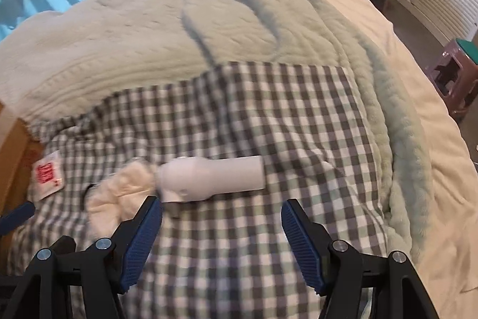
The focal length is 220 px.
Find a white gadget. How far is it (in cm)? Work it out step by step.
Location: (212, 179)
Edges: (156, 180), (264, 177)
Size in pixels = √((264 − 156)² + (180 − 177)²) = 108 px
Physical size ≈ 9.9 cm
Depth = focal length × physical size ÷ size in pixels = 220 × 9.9 ÷ 108 = 20.2 cm
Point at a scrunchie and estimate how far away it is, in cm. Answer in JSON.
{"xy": [119, 197], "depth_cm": 19.5}
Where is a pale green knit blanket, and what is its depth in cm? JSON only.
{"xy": [166, 25], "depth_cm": 33.3}
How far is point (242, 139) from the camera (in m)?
0.220
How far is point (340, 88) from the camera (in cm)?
22.6
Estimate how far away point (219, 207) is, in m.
0.209
